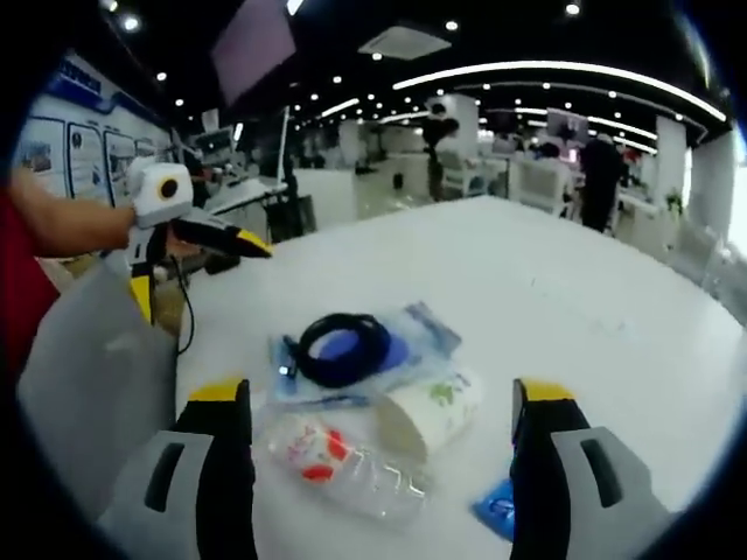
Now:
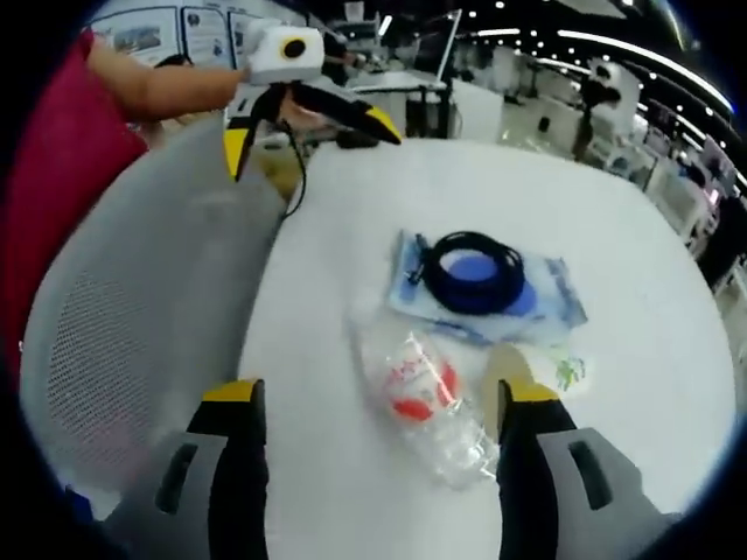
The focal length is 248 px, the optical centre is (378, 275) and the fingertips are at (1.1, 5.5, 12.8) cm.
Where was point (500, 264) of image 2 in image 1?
[360, 332]
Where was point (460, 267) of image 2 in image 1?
[327, 349]
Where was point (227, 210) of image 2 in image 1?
[130, 354]
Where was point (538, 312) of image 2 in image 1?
[413, 354]
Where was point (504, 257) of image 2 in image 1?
[363, 324]
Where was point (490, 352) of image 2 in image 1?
[376, 408]
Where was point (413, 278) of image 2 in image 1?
[290, 372]
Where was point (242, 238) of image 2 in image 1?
[146, 382]
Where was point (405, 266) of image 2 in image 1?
[280, 365]
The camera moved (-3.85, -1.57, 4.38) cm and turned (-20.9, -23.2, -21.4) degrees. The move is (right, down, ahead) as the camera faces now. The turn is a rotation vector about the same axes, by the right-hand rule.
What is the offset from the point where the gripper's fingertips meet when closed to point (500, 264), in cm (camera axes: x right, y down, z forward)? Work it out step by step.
Match in image 1: (360, 332)
Lens distortion: too large to triangulate
Depth ≈ 25.2 cm
Right of the camera ≈ 13.4 cm
Down from the camera ≈ -1.2 cm
From the fingertips = (right, down, depth) - fingertips = (13.4, -1.2, 25.2) - (1.1, 5.5, 12.8) = (12.3, -6.7, 12.4) cm
Is that point where the fingertips would close? no
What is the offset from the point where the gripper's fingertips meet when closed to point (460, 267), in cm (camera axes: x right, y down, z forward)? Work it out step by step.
Match in image 1: (327, 349)
Lens distortion: too large to triangulate
Depth ≈ 25.8 cm
Right of the camera ≈ 8.8 cm
Down from the camera ≈ -0.8 cm
From the fingertips = (right, down, depth) - fingertips = (8.8, -0.8, 25.8) - (1.1, 5.5, 12.8) = (7.7, -6.3, 13.0) cm
Is that point where the fingertips would close? no
